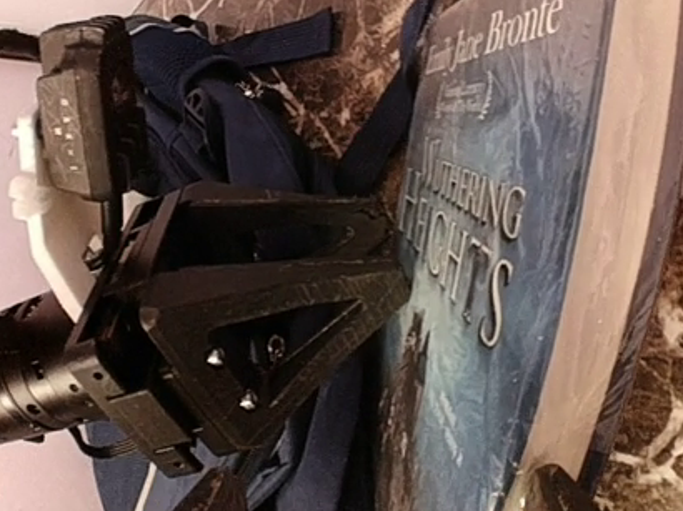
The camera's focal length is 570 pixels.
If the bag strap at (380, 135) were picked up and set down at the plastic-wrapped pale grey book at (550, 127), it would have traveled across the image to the right.
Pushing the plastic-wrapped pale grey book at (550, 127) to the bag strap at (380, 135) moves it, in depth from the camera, farther
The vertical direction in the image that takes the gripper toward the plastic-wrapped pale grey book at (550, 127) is up.
